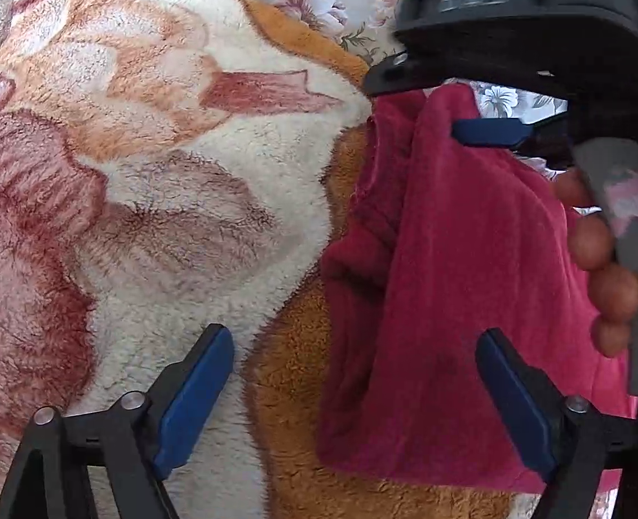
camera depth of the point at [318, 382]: 13 centimeters
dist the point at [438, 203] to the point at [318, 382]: 9 centimeters
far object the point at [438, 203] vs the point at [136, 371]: the point at [438, 203]
